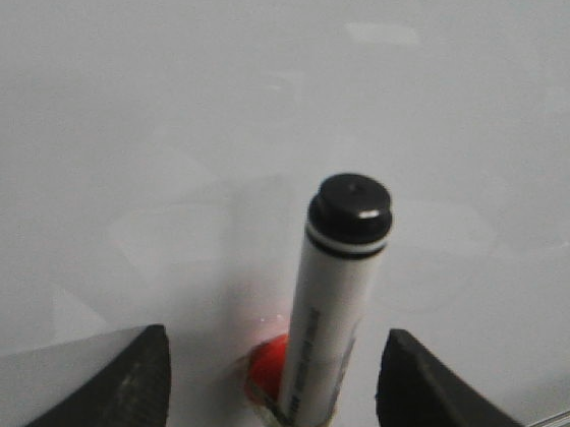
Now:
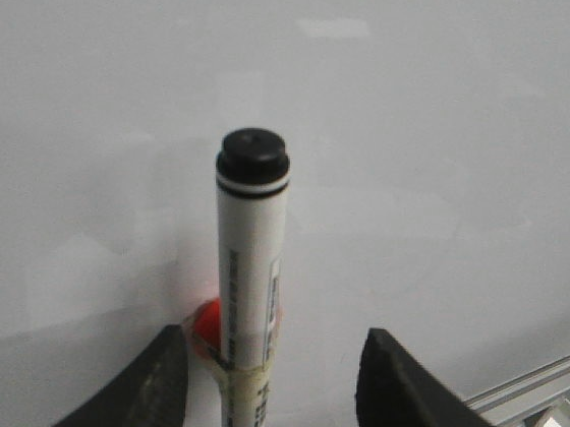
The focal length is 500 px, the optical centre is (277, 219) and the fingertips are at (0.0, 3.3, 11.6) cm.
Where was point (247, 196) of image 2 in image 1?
[341, 255]
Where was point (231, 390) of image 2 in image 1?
out of view
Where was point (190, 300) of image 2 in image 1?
[245, 340]
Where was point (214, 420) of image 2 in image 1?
out of view
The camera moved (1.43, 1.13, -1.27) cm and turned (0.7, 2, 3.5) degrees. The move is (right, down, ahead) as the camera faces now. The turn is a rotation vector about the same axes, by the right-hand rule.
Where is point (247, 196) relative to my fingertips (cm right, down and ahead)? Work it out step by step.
Same point in image 1: (341, 255)
Lens distortion: small
Corrected for the turn = (341, 255) rotated by (-0.7, -2, -3.5) degrees = (326, 258)
Shift in x = 326 - 247 = 79 px
Pixels from centre = 326 - 277 = 49 px
Depth = (focal length * move right - pixels from centre * move ahead) / shift = (500 * 1.43 - 49 * (-1.27)) / 79 = (715 - (-62.23)) / 79 = 777.23 / 79 = 9.8 cm
Right of the camera = (x - centre x) * depth / focal length = (247 - 277) * 9.8 / 500 = -0.6 cm
Down from the camera = (y - centre y) * depth / focal length = (196 - 219) * 9.8 / 500 = -0.5 cm
From the fingertips = (right, down, depth) - fingertips = (-0.6, -0.5, 9.8) - (0.0, 3.3, 11.6) = (-0.6, -3.8, -1.8) cm
Is that point where the fingertips would close? no
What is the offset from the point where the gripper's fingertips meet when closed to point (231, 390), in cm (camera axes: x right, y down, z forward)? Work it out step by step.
Same point in image 1: out of view, so can't triangulate
Depth ≈ 14.1 cm
Right of the camera = (x - centre x) * depth / focal length = (231 - 277) * 14.1 / 500 = -1.3 cm
Down from the camera = (y - centre y) * depth / focal length = (390 - 219) * 14.1 / 500 = 4.8 cm
From the fingertips = (right, down, depth) - fingertips = (-1.3, 4.8, 14.1) - (0.0, 3.3, 11.6) = (-1.3, 1.5, 2.5) cm
Is that point where the fingertips would close? no
